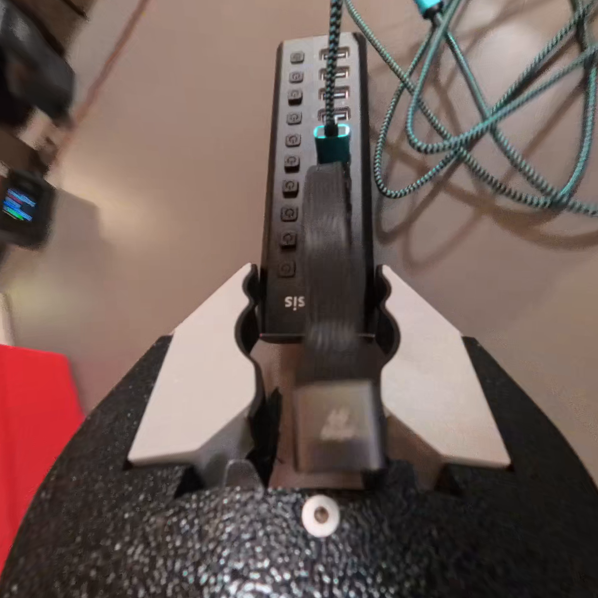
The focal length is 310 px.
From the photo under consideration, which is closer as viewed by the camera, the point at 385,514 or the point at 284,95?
the point at 385,514

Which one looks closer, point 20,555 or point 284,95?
point 20,555

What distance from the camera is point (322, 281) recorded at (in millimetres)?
84

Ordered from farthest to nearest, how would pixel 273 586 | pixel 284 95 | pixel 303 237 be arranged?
pixel 284 95
pixel 303 237
pixel 273 586

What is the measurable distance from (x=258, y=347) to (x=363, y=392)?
12.3 centimetres

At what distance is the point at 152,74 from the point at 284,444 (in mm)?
382

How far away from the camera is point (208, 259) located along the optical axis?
223 millimetres

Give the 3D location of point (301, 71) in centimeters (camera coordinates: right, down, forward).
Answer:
(0.1, -11.9, 16.4)

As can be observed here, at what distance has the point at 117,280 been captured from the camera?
10.99 inches

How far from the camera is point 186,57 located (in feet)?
0.999

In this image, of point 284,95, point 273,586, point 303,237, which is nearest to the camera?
point 273,586

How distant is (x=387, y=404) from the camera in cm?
7.1

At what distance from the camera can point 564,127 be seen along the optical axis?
0.409ft

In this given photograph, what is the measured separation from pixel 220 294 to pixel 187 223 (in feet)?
0.513

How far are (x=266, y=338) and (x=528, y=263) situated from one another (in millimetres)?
112

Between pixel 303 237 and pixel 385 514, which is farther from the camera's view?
pixel 303 237

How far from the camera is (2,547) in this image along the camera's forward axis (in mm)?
163

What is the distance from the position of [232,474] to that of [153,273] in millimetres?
227

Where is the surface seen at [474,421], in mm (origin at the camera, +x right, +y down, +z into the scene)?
(38, 27, 66)

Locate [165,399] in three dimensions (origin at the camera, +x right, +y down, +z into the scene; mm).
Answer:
(-31, 24, 75)

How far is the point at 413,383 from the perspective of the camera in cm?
7.6

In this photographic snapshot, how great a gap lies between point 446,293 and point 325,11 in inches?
8.74

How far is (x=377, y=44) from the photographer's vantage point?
0.564 ft
